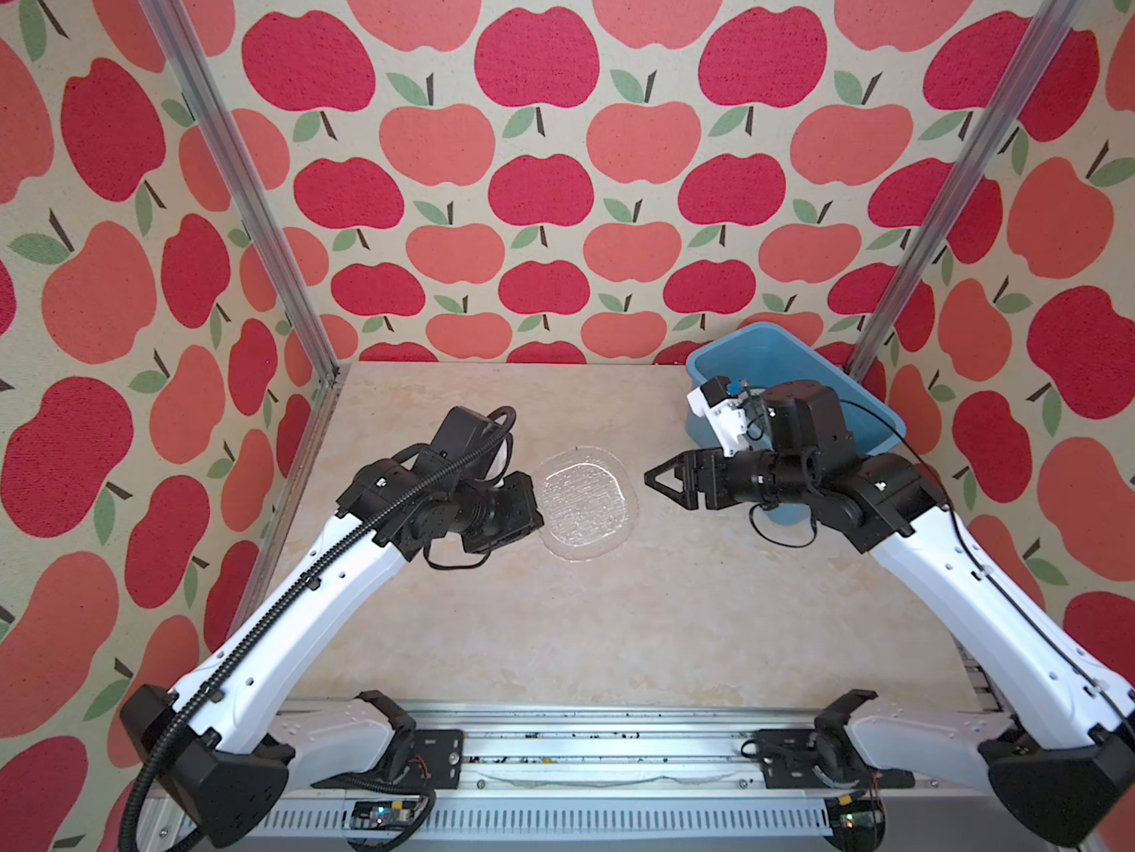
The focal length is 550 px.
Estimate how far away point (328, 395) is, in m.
1.24
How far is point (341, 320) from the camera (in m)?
1.18
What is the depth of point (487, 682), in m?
0.82
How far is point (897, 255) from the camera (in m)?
1.05
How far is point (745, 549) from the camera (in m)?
0.97
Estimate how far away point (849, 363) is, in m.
1.25
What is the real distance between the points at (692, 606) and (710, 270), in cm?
63.9
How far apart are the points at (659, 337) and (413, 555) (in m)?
0.86
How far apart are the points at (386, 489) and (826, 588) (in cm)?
76.5
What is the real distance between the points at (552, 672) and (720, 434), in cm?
46.4
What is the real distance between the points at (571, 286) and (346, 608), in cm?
81.8
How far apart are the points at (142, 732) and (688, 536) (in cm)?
78.0
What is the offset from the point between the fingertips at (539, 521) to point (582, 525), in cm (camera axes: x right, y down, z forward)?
5.5, 0.8, 1.1
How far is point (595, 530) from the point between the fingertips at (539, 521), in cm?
7.5
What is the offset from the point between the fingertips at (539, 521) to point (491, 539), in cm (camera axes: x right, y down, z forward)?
-5.1, 0.4, -9.0
